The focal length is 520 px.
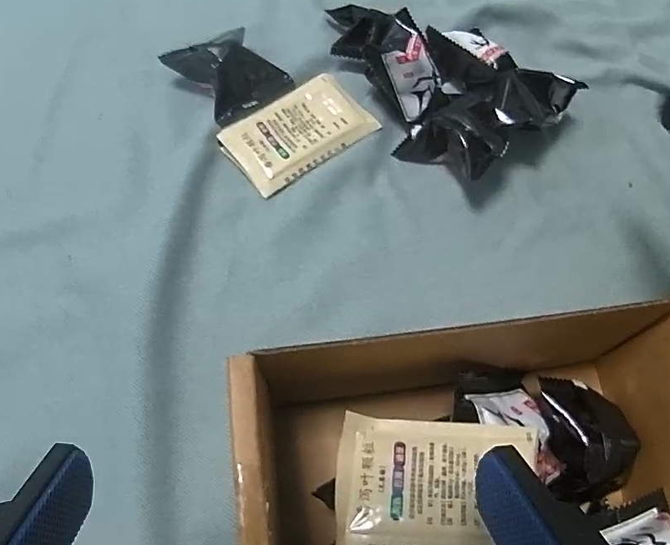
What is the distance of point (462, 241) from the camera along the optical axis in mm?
257

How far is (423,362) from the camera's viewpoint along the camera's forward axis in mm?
176

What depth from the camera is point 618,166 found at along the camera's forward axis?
0.29m

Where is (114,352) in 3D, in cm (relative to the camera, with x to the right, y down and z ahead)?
(-10.0, 3.6, 21.8)

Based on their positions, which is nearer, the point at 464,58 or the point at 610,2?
the point at 464,58

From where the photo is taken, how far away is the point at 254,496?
0.12m

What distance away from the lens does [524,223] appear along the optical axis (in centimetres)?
26.4

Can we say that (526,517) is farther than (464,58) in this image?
No

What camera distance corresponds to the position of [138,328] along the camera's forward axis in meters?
0.22

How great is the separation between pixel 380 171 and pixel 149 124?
0.14m

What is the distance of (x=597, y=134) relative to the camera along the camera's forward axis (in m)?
0.30

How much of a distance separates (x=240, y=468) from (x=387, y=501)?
2.13 inches

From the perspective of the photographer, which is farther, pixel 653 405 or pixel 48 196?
pixel 48 196

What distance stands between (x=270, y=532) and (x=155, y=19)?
0.35 meters

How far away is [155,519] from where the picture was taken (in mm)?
186

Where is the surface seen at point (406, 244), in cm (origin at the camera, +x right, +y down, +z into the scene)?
(3.5, -1.4, 25.4)

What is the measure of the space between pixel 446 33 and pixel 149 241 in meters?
0.22

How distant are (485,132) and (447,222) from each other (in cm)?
5.2

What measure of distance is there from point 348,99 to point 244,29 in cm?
10.8

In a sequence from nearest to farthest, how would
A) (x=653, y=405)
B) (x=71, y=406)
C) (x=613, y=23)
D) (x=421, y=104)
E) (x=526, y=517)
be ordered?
(x=526, y=517) → (x=653, y=405) → (x=71, y=406) → (x=421, y=104) → (x=613, y=23)

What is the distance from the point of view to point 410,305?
0.782ft

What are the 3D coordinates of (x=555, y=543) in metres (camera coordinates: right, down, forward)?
(0.040, 0.046, 0.075)

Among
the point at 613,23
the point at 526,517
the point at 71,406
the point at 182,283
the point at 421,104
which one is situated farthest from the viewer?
the point at 613,23
